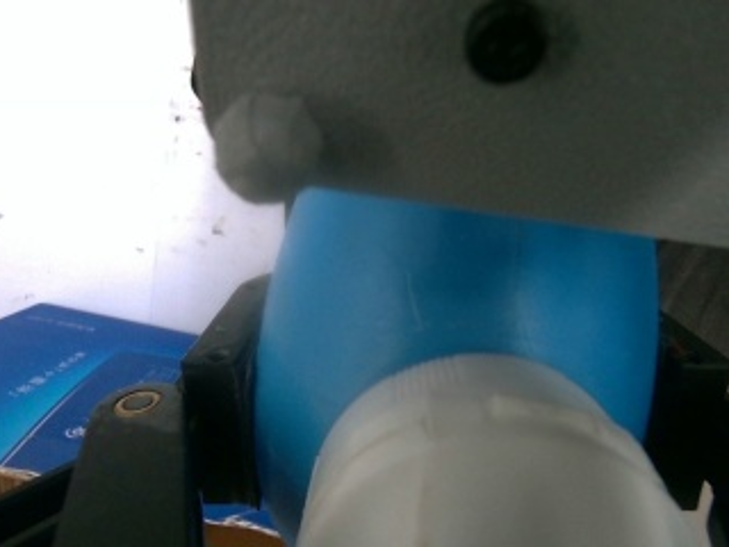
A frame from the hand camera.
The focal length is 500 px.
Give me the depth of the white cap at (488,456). 0.05 m
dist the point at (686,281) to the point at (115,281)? 0.46 m
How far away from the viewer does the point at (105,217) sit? 0.34 m
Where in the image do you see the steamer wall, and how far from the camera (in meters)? no steamer wall in this image
